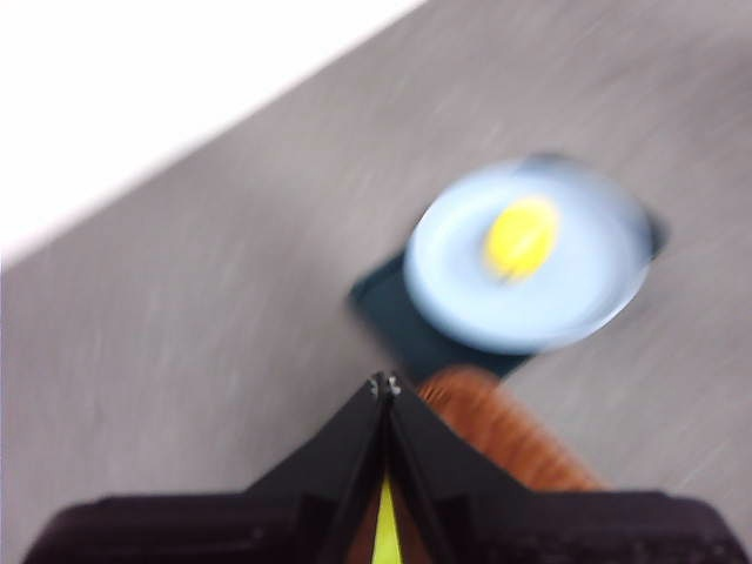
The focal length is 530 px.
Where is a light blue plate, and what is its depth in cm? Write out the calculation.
Pixel: (593, 270)
Opposite edges: (405, 280), (648, 232)
Apparent span = √((648 - 405)² + (280 - 232)²) = 248 px
True span ≈ 23.2 cm
Depth = focal length × true span / apparent span = 530 × 23.2 / 248 = 49.6 cm
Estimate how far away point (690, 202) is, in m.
0.515
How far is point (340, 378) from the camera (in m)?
0.486
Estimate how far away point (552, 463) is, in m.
0.353
